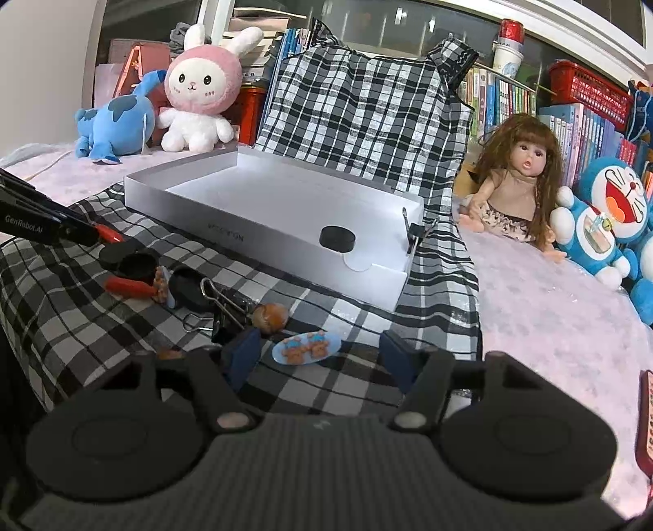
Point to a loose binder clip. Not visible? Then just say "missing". [223, 311]
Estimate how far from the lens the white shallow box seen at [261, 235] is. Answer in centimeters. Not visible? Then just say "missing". 23.1 centimetres
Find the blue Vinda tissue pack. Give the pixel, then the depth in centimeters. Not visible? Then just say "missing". missing
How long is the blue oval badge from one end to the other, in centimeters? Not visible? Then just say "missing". 4.1 centimetres
